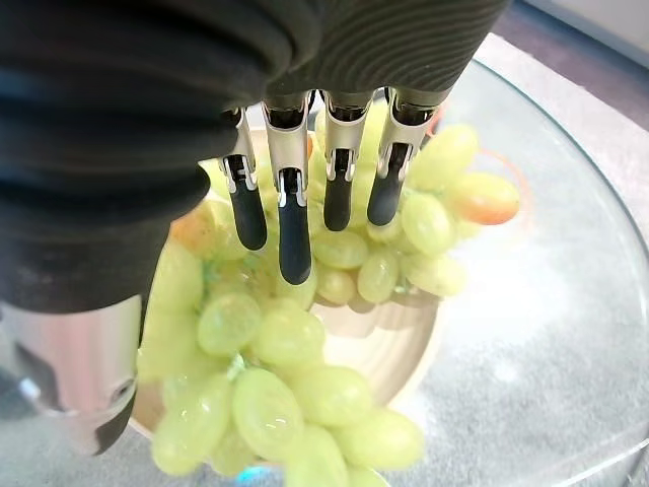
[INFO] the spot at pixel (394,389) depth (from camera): 15.5 cm
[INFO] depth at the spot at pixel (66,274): 5.4 cm
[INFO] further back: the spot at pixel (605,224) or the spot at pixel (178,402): the spot at pixel (605,224)
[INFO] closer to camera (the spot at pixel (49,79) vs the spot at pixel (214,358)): the spot at pixel (49,79)
